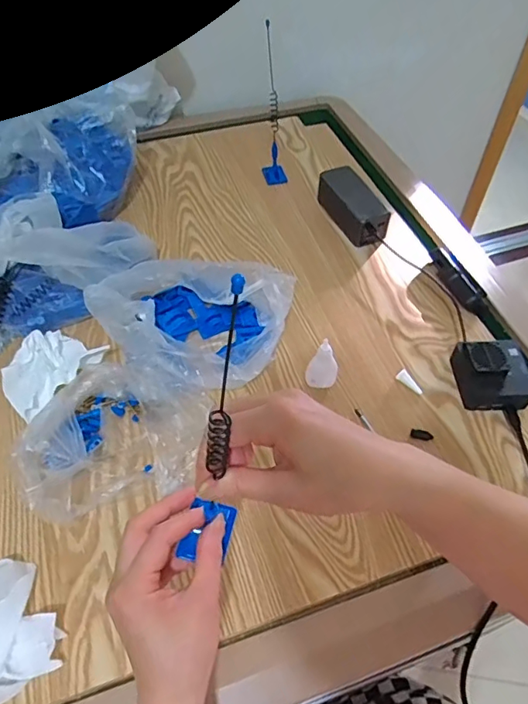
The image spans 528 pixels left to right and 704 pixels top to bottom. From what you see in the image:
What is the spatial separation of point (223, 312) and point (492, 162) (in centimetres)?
113.5

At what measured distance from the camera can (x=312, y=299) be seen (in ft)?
2.25

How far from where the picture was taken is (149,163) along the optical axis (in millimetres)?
878

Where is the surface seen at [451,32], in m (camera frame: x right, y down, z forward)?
(0.458, -0.778, 1.251)

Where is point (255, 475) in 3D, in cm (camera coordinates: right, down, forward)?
(-0.5, 7.3, 30.3)

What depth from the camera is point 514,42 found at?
1172 millimetres

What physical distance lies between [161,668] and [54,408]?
272 millimetres

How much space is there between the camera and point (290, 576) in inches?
18.70

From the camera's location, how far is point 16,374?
0.59 meters

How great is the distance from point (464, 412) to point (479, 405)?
0.060 ft

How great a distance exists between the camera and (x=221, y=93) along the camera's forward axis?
101.4cm

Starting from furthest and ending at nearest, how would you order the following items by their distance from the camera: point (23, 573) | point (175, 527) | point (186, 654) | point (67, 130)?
point (67, 130), point (23, 573), point (175, 527), point (186, 654)

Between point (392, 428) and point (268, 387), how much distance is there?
148 mm

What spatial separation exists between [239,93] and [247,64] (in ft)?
0.18

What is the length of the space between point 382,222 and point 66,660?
62.0 cm

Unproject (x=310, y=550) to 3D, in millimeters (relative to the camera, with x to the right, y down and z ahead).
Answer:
(44, 190, 491)

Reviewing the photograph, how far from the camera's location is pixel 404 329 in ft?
2.17

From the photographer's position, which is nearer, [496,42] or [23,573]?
[23,573]

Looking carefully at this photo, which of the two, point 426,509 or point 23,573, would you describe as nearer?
point 426,509

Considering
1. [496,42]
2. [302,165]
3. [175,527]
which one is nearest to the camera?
[175,527]

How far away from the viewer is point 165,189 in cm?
83.3

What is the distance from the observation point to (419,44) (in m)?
1.31

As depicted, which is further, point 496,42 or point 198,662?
point 496,42
